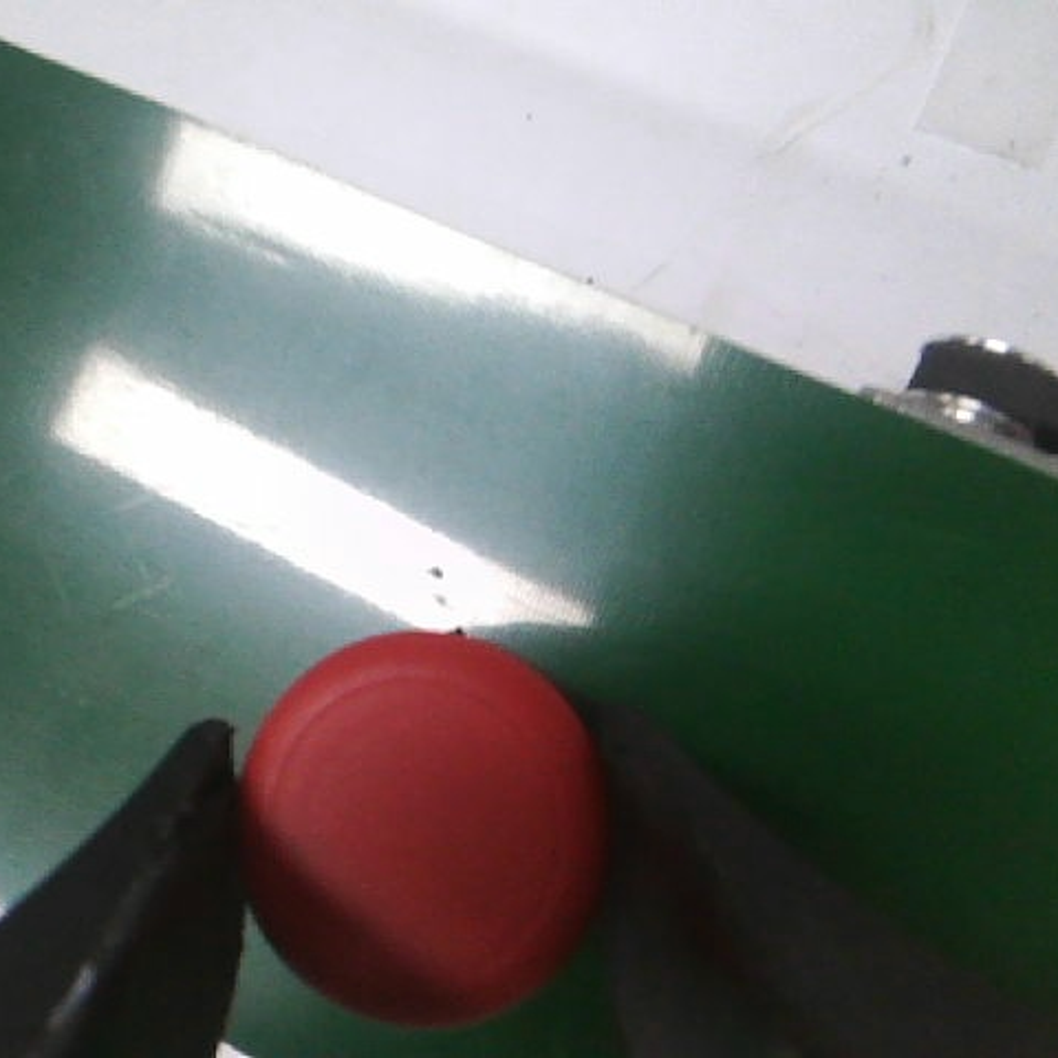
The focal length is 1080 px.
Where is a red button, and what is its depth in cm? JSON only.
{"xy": [426, 799], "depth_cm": 9.8}
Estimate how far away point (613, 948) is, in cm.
10.4
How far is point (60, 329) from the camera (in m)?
0.21
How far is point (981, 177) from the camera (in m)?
0.26
